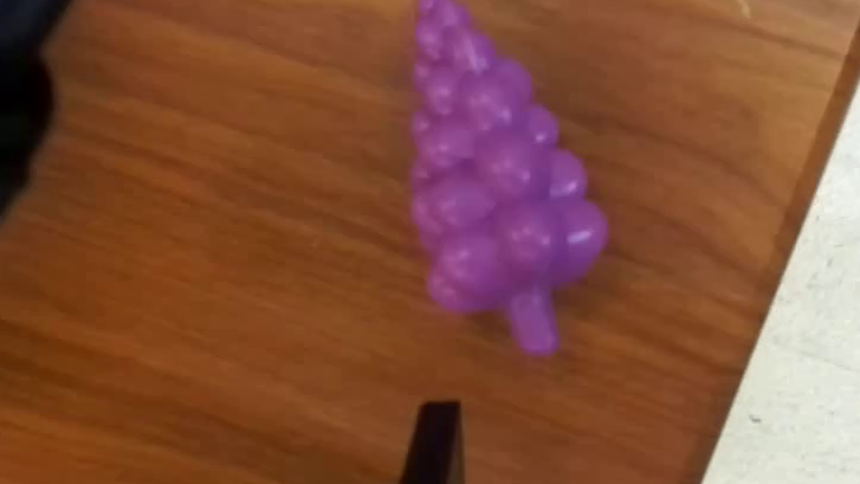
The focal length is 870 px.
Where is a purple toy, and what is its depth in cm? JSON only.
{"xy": [498, 162], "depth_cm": 17.9}
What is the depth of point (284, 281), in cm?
23.0
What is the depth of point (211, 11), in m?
0.220
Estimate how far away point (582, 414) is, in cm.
22.8
